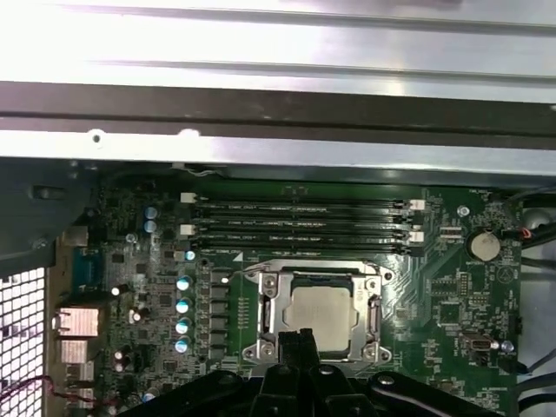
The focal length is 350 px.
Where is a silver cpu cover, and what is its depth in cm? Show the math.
Pixel: (331, 297)
Edges: (258, 310), (380, 313)
Apparent span = sqrt((380 - 258)**2 + (313 - 310)**2) = 122 px
Real span ~ 8.2 cm
Depth = focal length * real span / apparent span = 350 * 8.2 / 122 = 23.5 cm
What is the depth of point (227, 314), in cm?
23.4
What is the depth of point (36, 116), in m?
0.084
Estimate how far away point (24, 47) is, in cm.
25.0
